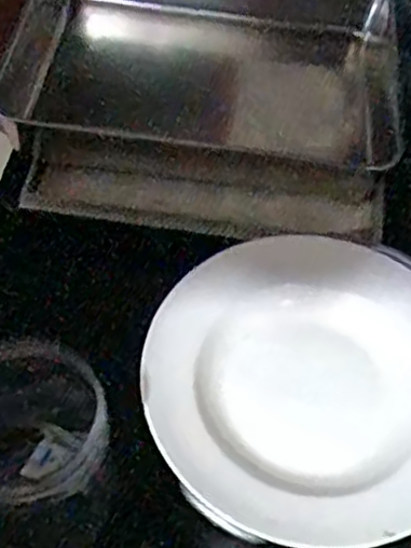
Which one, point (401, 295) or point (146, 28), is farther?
point (146, 28)

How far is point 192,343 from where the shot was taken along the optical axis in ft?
1.654

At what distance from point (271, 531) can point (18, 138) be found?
42.6 cm

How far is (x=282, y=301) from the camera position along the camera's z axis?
526mm

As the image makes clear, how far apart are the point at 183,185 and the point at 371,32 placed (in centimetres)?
29.4

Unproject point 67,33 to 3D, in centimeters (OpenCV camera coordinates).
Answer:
(-16.4, -28.6, 87.9)

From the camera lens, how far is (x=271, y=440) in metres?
0.472

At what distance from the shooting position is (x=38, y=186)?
25.70 inches

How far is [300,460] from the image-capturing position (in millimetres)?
463

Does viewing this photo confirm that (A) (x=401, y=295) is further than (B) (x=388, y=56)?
No

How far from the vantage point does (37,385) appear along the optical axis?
0.537m

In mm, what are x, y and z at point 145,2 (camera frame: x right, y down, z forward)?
(-68, -307, 834)

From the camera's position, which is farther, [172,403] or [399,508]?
[172,403]

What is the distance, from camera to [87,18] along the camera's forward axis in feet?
2.809

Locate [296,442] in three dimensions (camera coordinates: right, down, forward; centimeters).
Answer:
(5.8, 10.7, 47.2)

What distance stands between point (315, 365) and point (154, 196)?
243mm

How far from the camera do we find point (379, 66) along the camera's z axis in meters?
0.817

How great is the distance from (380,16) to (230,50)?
0.176 metres

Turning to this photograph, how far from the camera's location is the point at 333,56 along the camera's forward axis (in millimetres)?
846

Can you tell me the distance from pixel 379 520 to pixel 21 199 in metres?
0.400

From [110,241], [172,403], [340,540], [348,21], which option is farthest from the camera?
[348,21]

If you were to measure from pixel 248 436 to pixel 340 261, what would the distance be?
0.471 ft

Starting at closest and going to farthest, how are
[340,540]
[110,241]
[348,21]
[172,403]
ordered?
[340,540], [172,403], [110,241], [348,21]
